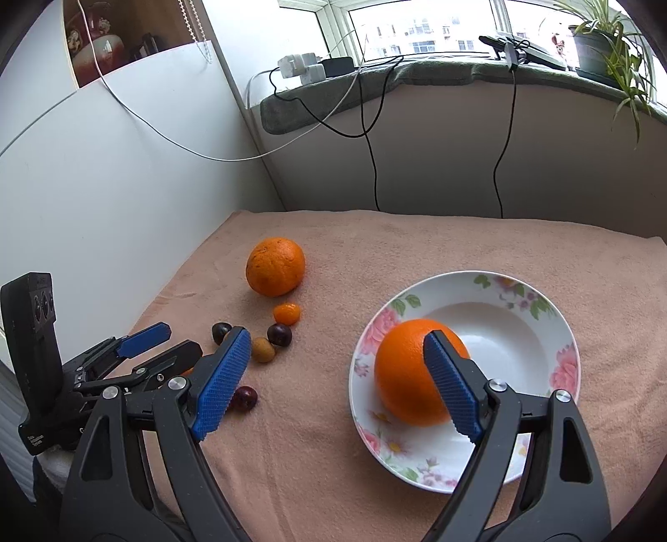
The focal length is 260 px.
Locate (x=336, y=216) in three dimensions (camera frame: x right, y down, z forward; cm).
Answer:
(0.2, -7.1, 38.3)

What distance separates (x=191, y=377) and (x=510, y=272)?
0.924 ft

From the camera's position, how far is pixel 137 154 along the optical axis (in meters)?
0.296

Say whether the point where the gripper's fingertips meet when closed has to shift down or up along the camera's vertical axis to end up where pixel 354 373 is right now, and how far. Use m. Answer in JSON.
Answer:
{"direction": "down", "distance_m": 0.043}

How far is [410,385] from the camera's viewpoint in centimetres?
12.9

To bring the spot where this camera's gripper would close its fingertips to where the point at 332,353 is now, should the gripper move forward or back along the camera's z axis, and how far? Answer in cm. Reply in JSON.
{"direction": "forward", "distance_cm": 9.9}

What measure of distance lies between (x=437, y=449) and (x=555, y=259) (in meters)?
0.237

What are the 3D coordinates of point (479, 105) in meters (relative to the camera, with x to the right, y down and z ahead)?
(0.222, -0.243, 0.294)

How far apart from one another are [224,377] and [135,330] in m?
0.374

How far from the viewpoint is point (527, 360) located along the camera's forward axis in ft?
0.496

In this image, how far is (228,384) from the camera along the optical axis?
85 mm

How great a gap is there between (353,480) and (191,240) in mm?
449

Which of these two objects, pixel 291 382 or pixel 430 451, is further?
pixel 291 382

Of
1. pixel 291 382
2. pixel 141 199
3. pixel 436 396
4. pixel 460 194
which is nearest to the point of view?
pixel 436 396

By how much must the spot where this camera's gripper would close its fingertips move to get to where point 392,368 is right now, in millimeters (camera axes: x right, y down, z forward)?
(33, 26, 13)

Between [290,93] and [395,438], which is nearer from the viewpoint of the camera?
[395,438]

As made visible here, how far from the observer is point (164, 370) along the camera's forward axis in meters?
0.125

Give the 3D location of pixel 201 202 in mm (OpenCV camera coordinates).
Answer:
(-255, -116, 436)

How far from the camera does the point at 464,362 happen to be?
0.272 feet

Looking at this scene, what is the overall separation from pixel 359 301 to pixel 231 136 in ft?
1.467

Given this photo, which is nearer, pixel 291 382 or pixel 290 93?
pixel 291 382

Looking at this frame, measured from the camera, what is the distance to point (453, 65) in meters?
0.273

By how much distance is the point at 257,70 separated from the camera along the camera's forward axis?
0.471 meters

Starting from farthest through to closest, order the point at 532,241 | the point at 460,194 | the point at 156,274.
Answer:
the point at 460,194 → the point at 156,274 → the point at 532,241

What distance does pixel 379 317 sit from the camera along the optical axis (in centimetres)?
20.5

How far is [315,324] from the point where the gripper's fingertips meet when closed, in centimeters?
13.2

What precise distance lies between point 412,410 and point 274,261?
20.4cm
